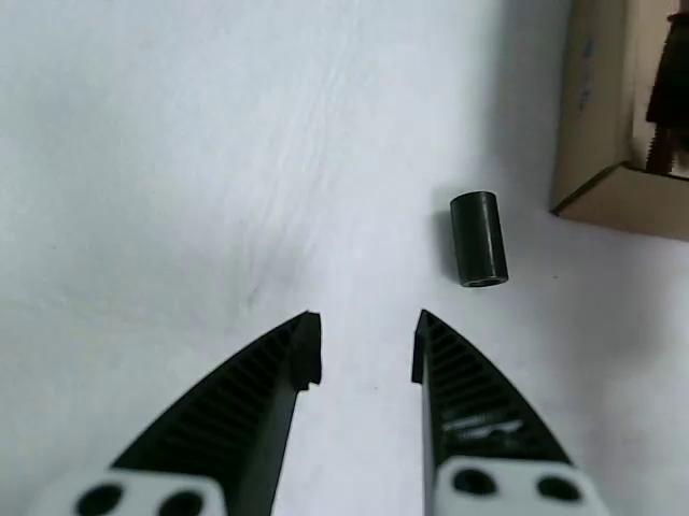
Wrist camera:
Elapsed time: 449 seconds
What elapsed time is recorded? 449 seconds
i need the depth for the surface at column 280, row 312 19.3 cm
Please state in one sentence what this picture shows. The picture shows a robotic gripper with two black fingers open above a pale surface, with a dark cylinder and part of a cardboard box nearby.
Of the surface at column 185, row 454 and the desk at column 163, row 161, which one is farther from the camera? the desk at column 163, row 161
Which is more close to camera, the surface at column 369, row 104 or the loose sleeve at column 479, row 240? the loose sleeve at column 479, row 240
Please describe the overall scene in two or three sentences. A pale, mostly empty surface is viewed from just behind an open two-fingered gripper, whose black fingers enter from the bottom edge. A dark cylindrical piece lies on the surface to the right of centre. In the upper right corner, part of an open cardboard box is visible with a dark item and a reddish-brown threaded part inside.
